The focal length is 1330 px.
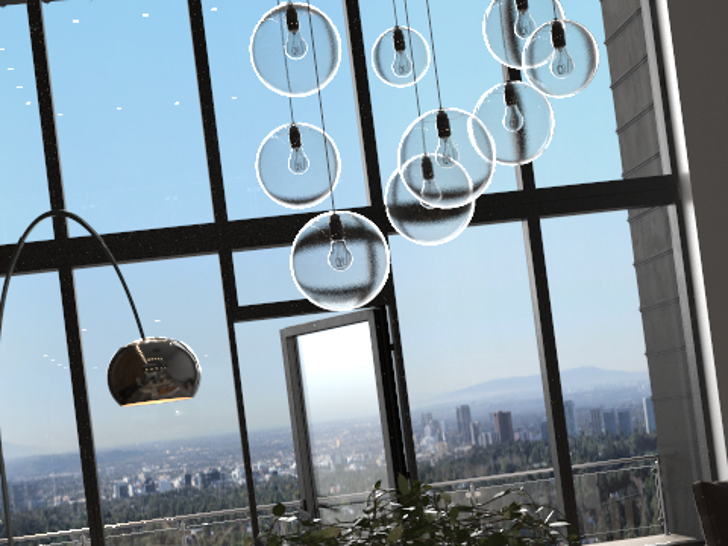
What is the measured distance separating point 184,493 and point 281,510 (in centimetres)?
597

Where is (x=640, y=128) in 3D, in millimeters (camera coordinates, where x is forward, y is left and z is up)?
(7678, -1571, 812)

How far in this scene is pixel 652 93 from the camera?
772 cm

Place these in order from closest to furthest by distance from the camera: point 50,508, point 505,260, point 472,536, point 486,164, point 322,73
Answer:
point 472,536 < point 486,164 < point 322,73 < point 50,508 < point 505,260

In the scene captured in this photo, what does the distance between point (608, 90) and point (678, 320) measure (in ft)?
4.48

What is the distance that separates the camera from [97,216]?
7234mm

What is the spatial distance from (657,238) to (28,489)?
3.76 m

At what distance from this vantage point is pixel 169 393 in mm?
4372

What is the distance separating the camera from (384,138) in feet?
24.6

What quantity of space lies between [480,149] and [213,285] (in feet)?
13.9

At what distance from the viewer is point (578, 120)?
764 cm

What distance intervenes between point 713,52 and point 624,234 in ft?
3.60

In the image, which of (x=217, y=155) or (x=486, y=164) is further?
(x=217, y=155)

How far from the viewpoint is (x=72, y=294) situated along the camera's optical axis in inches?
278

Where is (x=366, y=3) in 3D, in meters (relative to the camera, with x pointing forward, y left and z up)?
(7.57, -0.01, 1.49)

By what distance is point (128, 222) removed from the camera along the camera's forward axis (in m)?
7.25

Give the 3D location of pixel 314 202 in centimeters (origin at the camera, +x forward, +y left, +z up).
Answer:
(378, 14, 20)

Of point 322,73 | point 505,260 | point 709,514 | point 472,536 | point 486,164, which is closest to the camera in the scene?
point 472,536

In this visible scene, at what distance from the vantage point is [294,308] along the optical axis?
719cm

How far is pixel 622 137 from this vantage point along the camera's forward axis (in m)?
7.66

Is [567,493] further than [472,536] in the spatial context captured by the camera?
Yes

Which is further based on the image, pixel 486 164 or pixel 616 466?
pixel 616 466

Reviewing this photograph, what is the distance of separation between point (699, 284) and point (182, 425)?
2.94 meters
